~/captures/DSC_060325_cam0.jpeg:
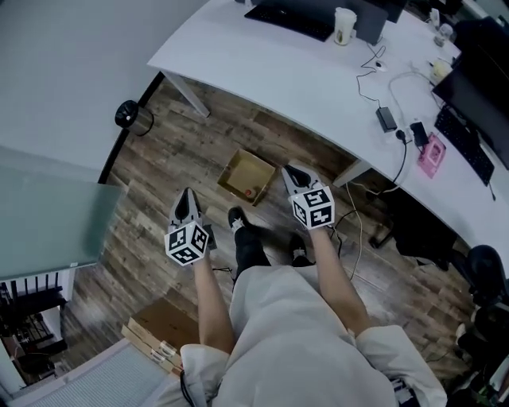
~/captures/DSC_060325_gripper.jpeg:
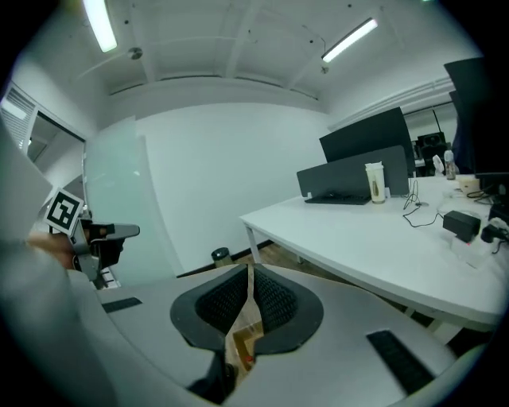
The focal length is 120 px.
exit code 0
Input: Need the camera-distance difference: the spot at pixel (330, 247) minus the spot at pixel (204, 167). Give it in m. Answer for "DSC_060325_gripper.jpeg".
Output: About -1.25 meters
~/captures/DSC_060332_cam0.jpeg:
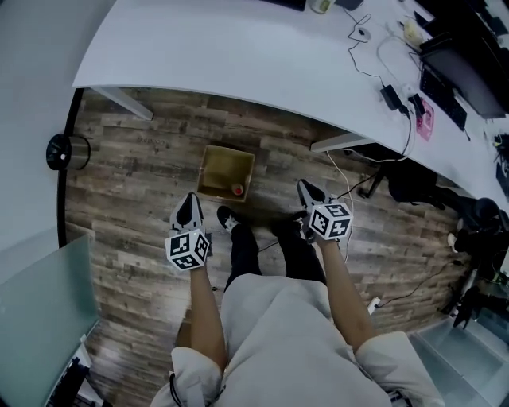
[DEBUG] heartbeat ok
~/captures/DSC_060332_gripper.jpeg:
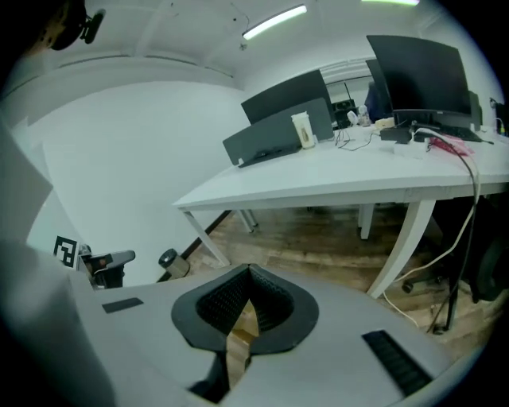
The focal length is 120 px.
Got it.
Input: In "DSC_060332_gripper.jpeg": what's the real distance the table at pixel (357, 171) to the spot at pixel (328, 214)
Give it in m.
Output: About 1.10 meters
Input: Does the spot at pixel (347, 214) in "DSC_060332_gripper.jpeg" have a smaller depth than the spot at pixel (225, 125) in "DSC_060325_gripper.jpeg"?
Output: Yep
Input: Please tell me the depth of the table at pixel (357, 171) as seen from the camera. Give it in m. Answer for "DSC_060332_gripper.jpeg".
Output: About 0.22 meters
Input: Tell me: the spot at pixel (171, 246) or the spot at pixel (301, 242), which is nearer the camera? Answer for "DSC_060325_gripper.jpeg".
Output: The spot at pixel (301, 242)
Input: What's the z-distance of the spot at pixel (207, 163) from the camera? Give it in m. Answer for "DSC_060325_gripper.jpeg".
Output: About 1.57 meters
